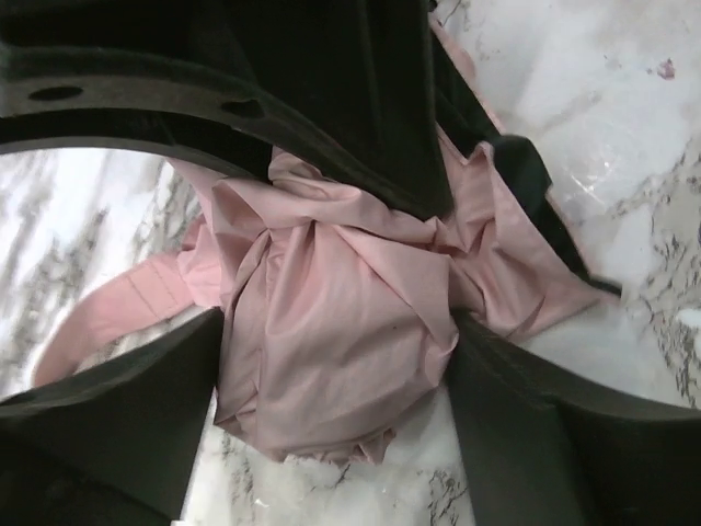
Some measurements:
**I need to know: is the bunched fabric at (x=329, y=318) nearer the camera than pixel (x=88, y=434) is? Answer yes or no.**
no

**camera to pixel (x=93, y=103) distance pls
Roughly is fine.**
7 cm

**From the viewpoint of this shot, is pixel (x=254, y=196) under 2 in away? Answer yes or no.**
no

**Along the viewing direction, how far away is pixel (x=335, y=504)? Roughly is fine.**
16 cm

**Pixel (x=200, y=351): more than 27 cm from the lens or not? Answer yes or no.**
no

